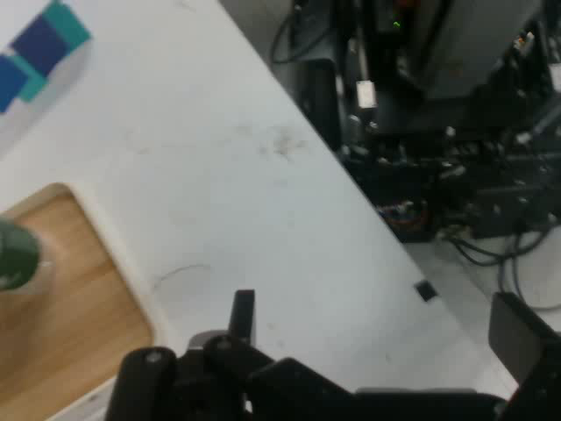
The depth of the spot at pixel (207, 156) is 20 inches.
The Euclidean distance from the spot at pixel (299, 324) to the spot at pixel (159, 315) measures 5 inches.
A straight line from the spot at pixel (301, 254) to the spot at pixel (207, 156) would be 5 inches long.
